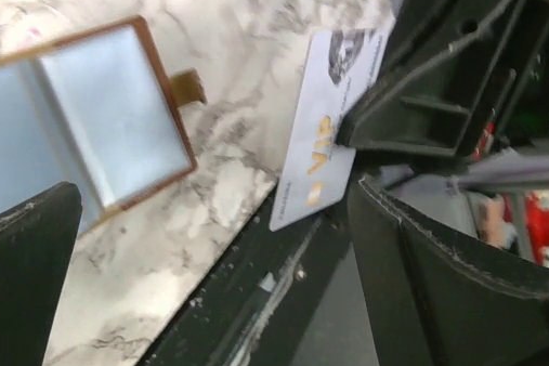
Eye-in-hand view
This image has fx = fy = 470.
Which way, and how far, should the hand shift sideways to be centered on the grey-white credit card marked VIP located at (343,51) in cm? right by 4.8
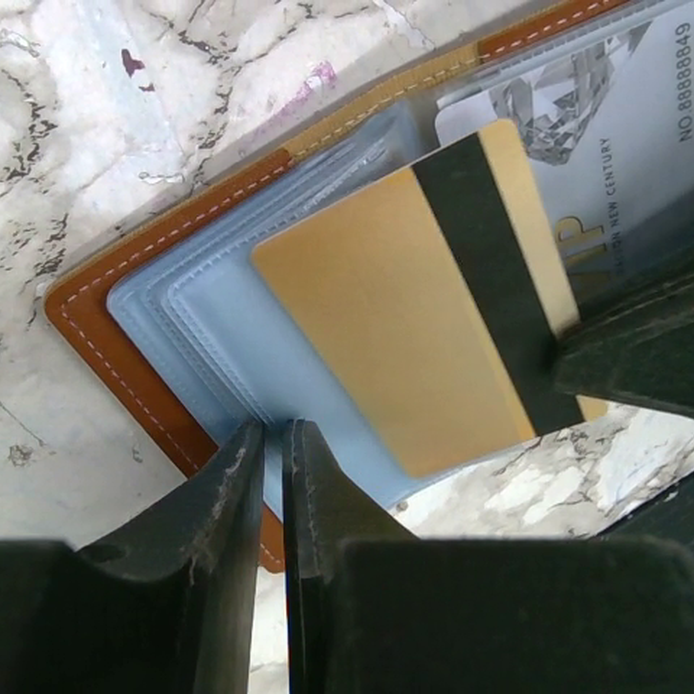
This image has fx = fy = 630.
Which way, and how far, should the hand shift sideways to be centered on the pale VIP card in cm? right by 7.2
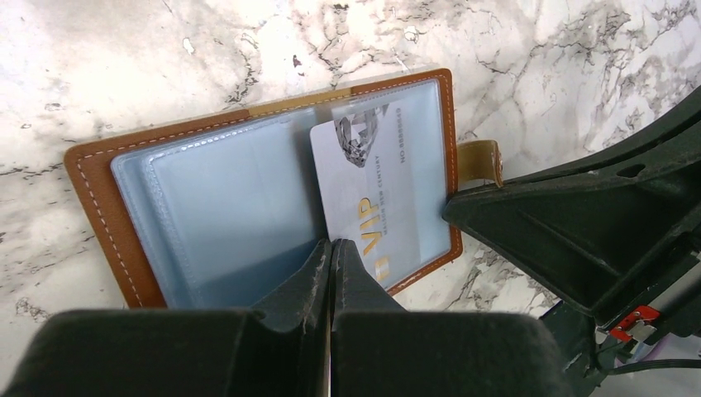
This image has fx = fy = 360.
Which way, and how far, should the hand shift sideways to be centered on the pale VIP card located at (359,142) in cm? right by 1.0
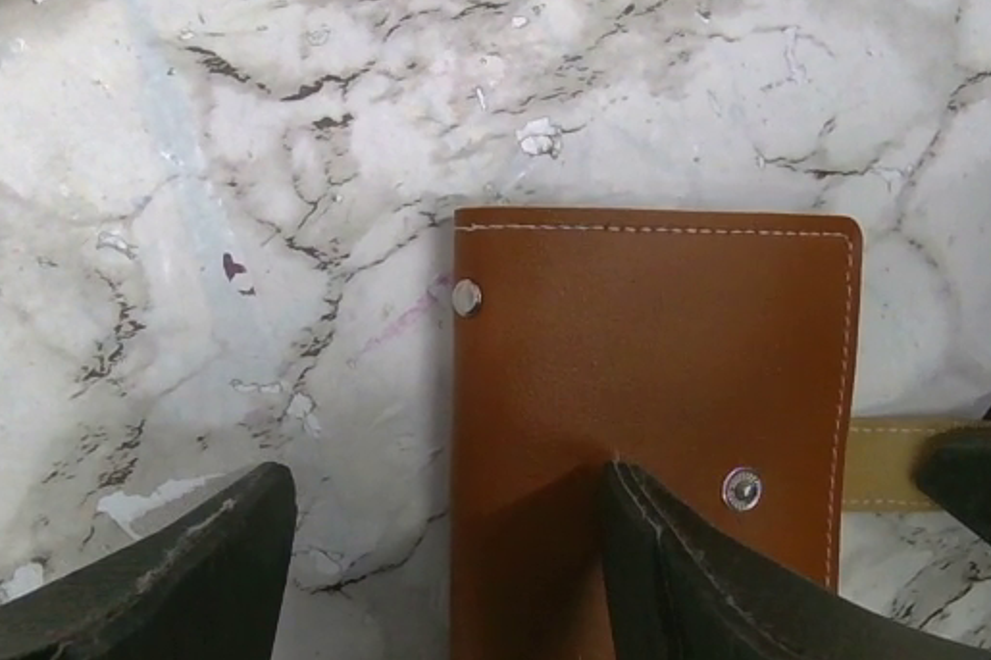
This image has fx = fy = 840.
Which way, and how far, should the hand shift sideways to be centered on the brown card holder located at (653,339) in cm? right by 3.8
